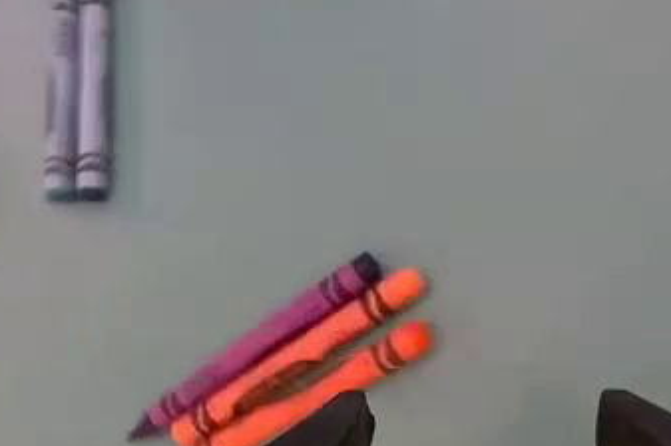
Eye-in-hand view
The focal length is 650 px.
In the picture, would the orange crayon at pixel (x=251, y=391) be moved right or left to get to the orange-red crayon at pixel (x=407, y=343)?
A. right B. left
A
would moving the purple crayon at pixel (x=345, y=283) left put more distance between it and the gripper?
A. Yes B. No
A
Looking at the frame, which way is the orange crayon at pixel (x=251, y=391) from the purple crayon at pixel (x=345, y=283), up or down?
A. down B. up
A
